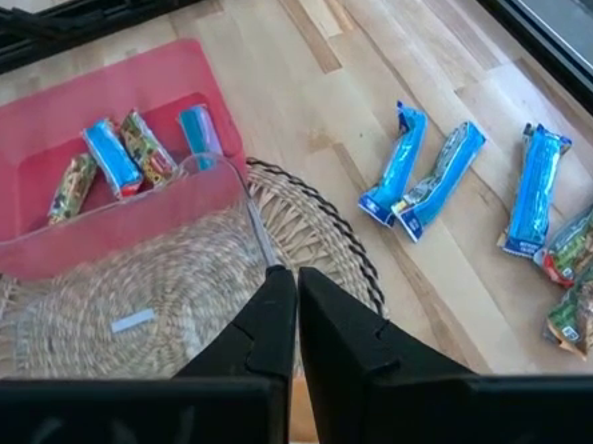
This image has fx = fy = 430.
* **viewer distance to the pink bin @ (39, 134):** 46.3cm
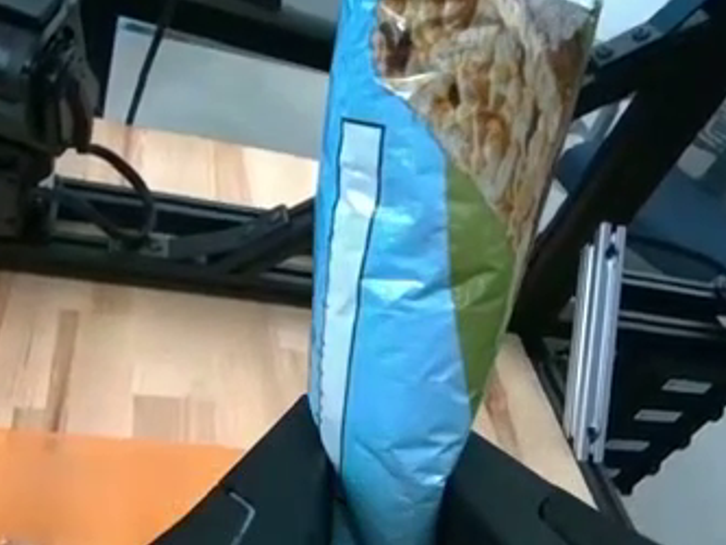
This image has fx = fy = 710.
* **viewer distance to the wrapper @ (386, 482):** 7.7cm
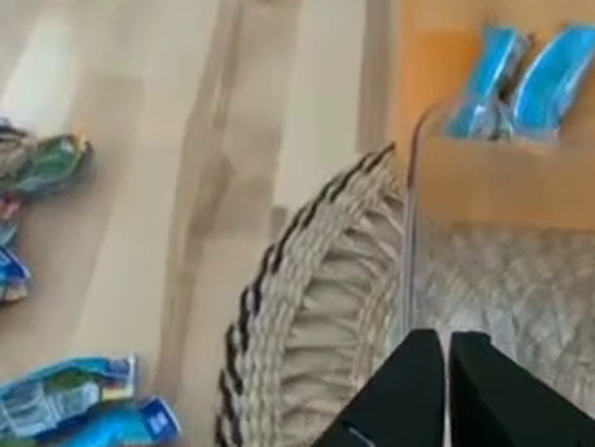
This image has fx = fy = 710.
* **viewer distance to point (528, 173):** 34.3cm
